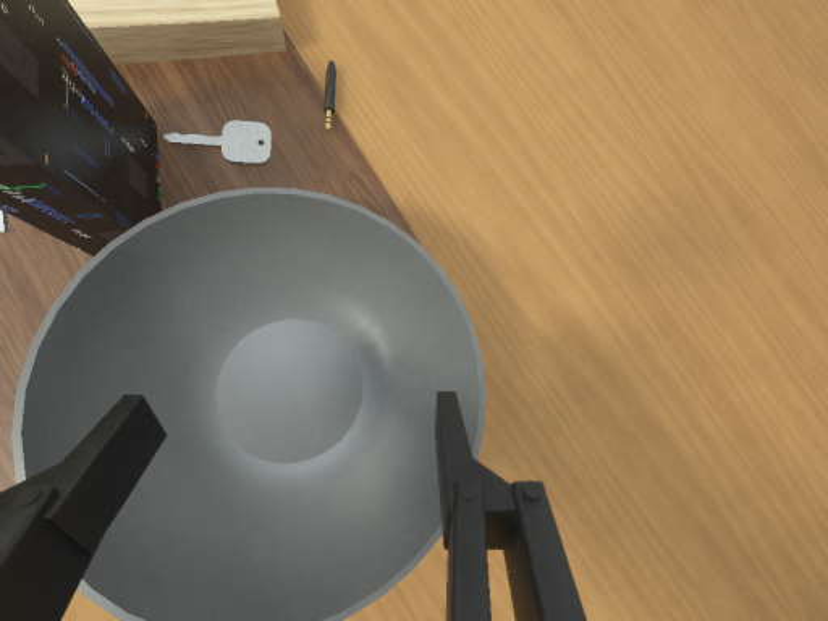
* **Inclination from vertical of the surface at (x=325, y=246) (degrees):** 39°
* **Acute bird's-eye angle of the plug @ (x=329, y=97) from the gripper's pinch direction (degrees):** 89°
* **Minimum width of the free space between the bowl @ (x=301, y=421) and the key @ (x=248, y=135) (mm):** 62 mm
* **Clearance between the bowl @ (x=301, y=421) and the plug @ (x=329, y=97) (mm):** 84 mm
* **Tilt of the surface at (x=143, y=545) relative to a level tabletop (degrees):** 59°
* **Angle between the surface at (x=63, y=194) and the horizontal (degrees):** 90°
